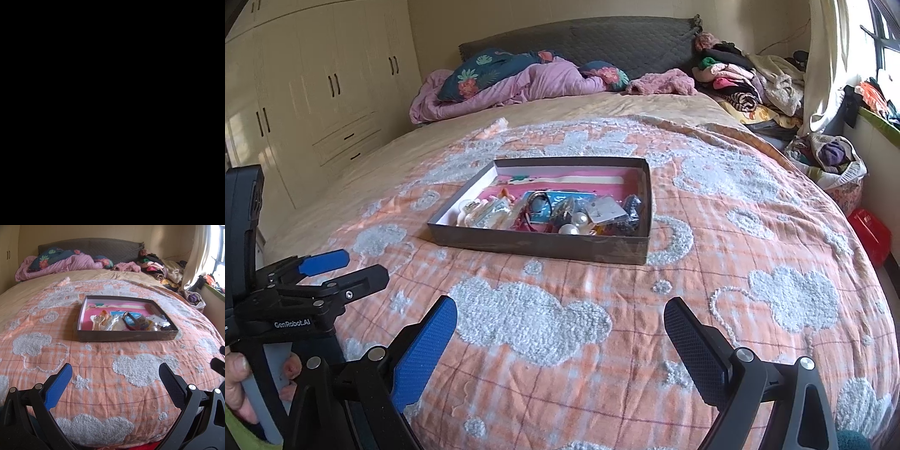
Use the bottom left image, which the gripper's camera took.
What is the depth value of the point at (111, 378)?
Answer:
About 0.211 m
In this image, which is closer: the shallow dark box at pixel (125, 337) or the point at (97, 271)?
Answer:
The shallow dark box at pixel (125, 337)
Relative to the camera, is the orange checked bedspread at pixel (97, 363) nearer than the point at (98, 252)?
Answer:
Yes
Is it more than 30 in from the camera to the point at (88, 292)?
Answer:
No
